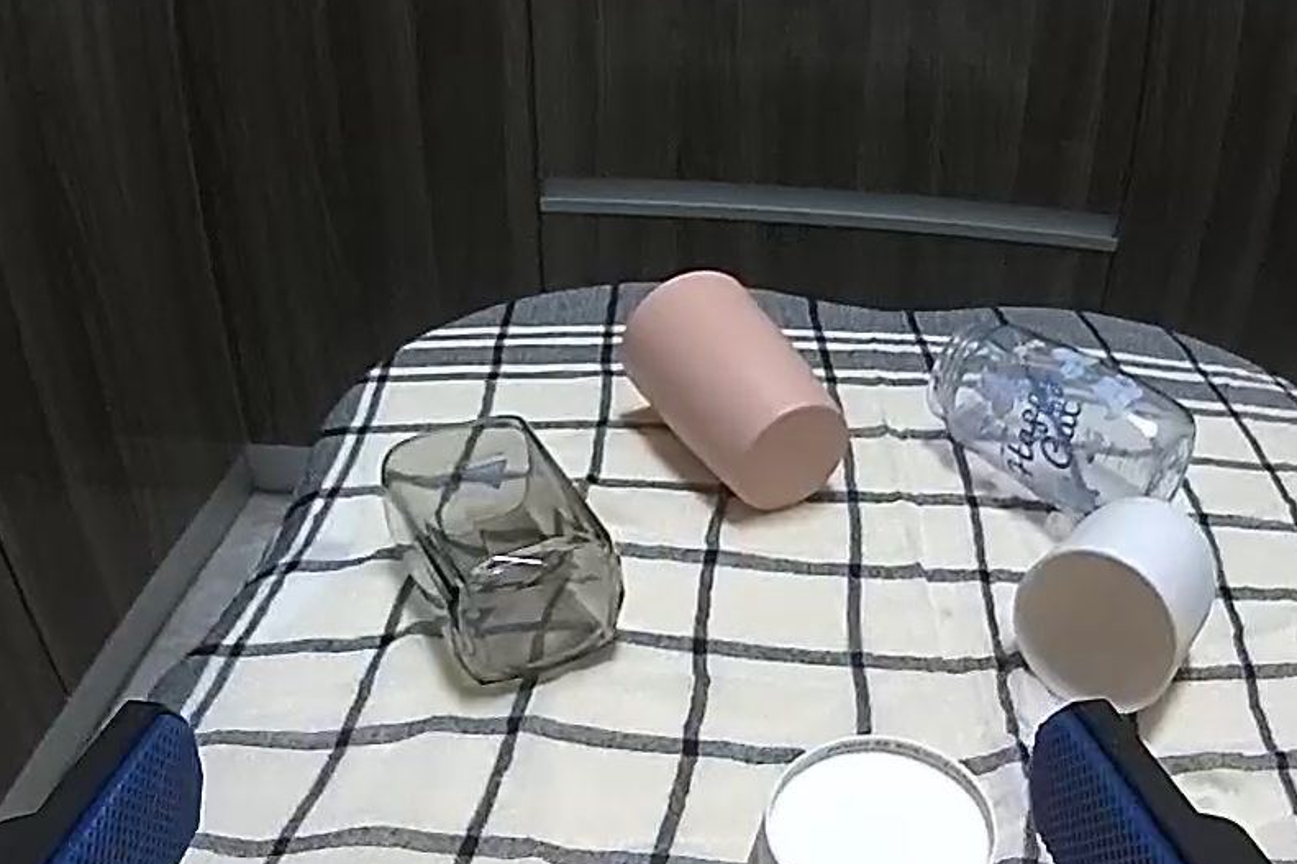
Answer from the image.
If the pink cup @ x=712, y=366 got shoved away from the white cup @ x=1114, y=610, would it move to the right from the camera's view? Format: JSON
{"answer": "no"}

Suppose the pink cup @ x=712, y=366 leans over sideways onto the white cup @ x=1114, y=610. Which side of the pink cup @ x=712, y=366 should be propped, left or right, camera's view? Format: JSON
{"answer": "right"}

